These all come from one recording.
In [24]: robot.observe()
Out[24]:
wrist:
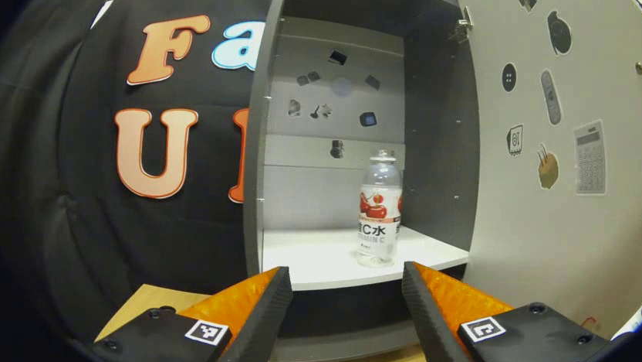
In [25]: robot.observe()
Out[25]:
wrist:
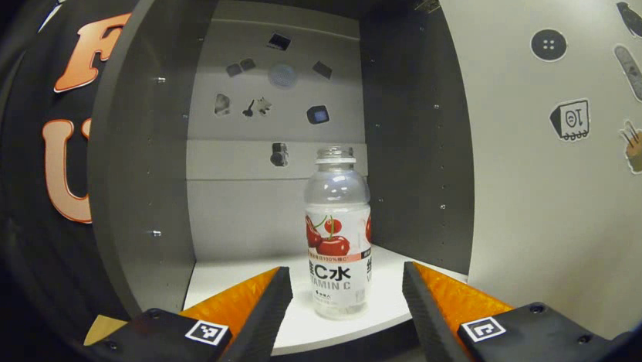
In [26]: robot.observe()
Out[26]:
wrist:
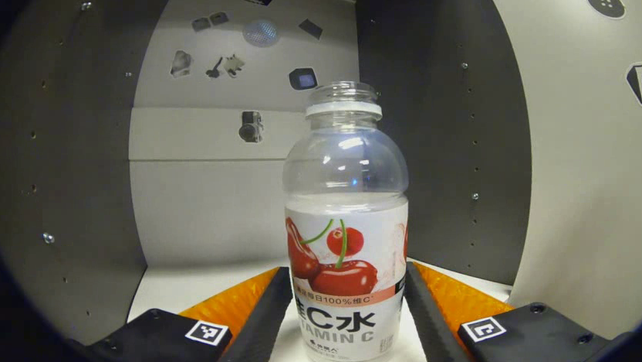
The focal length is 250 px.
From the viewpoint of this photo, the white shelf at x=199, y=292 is 235 mm away.
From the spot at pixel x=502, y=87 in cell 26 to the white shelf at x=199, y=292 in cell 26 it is 415 mm.
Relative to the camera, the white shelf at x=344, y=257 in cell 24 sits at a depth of 397 mm.
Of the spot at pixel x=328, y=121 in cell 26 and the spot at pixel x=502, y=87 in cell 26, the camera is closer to the spot at pixel x=328, y=121 in cell 26.
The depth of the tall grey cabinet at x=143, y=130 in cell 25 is 172 mm.
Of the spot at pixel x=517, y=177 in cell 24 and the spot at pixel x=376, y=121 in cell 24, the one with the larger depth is the spot at pixel x=376, y=121 in cell 24.
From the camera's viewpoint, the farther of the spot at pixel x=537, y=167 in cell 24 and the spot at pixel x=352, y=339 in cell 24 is the spot at pixel x=352, y=339 in cell 24.
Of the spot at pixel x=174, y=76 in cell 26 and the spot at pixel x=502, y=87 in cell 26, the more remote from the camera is the spot at pixel x=174, y=76 in cell 26.
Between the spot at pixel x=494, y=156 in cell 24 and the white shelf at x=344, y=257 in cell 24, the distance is 311 mm.
